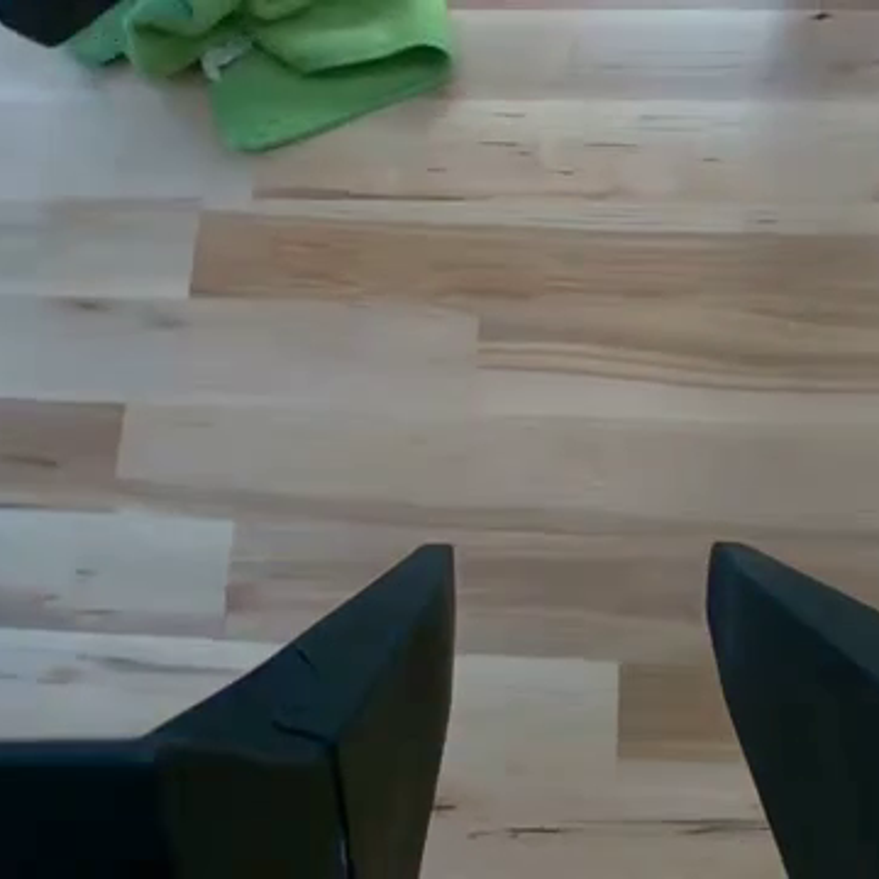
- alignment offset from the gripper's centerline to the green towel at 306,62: 9.9 centimetres to the left, 8.8 centimetres up.
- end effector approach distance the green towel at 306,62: 25.9 centimetres.
